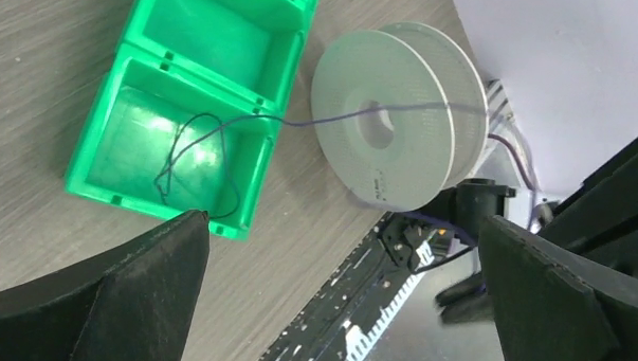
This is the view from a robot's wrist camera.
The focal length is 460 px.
What distance separates the surface at <140, 121> from the camera (inches)? 17.2 in
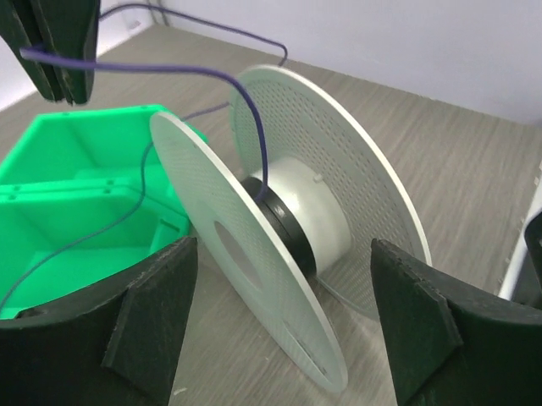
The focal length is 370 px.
What distance separates the surface at <251, 62> from the camera (inches)? 23.4 in
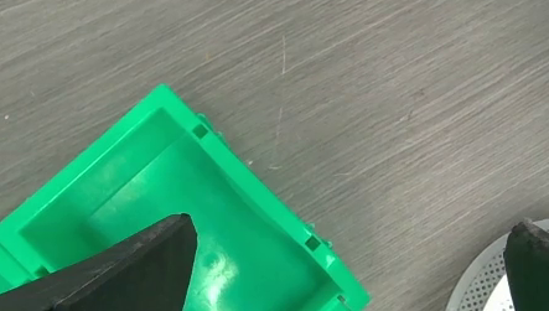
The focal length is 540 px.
What distance separates the surface at <506, 13> from the camera (inches)? 15.5 in
